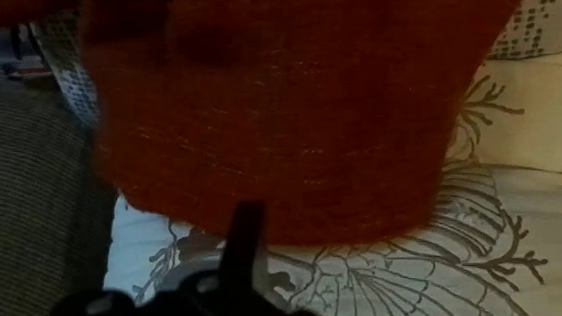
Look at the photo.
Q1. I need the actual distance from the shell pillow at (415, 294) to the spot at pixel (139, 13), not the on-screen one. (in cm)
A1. roughly 28.1 cm

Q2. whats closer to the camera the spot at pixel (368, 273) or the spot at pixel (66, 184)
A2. The spot at pixel (368, 273) is nearer the lens.

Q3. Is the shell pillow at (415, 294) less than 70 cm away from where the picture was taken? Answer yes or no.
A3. yes

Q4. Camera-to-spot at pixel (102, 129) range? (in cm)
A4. It's roughly 47.0 cm from the lens.

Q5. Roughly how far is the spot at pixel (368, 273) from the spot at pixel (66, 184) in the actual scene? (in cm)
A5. Roughly 39.2 cm in a straight line.

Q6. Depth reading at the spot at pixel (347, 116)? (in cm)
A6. That's 40.0 cm.

